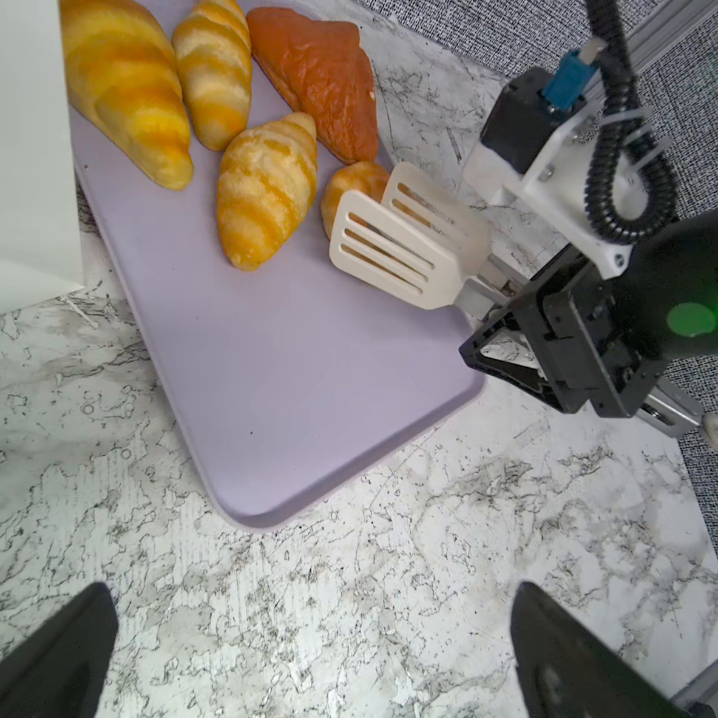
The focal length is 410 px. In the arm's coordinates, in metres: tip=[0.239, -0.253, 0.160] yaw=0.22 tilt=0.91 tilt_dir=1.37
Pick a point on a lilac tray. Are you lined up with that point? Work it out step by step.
Lilac tray: pixel (278, 389)
Going straight down, the gripper lands at: (174, 561)
Error right in the image: about 0.058 m
Error up in the image: about 0.098 m
Image right, in the arm's axes = (cos(yaw), sin(yaw)) = (cos(0.22), sin(0.22)) = (0.976, 0.218)
Image up, in the arm's axes = (-sin(yaw), cos(yaw)) = (-0.218, 0.976)
Move = error right * image right + error up * image up = 0.058 * (0.976, 0.218) + 0.098 * (-0.218, 0.976) = (0.035, 0.108) m
Goal = tip + move = (0.239, -0.253) + (0.035, 0.108) = (0.274, -0.145) m
Length of the move = sqrt(0.035^2 + 0.108^2) = 0.114 m
Lined up (within 0.02 m)? 0.114 >= 0.02, so no
